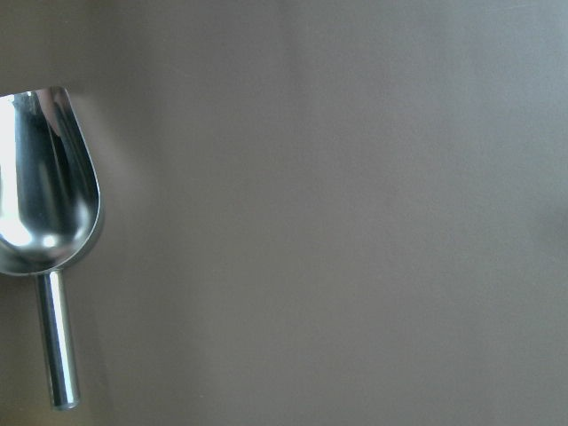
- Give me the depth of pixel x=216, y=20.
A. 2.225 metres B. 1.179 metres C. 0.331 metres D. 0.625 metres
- C.
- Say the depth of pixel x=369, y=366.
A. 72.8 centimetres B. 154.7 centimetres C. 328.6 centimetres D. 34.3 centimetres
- D.
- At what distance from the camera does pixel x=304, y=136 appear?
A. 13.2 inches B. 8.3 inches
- A.
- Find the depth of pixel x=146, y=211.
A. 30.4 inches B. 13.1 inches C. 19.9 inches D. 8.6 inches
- B.
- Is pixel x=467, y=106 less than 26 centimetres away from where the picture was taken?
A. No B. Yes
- A.
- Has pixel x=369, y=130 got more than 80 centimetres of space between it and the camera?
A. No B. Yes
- A.
